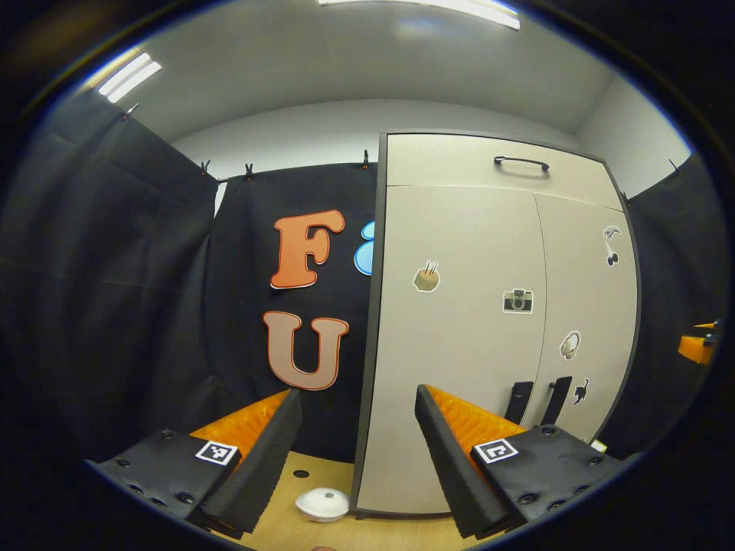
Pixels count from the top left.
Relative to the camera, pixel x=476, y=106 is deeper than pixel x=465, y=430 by 1282 mm.
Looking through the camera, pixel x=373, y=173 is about 1008 mm away.
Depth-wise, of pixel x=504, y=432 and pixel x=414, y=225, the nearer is pixel x=504, y=432.
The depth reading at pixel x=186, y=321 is 720 mm.
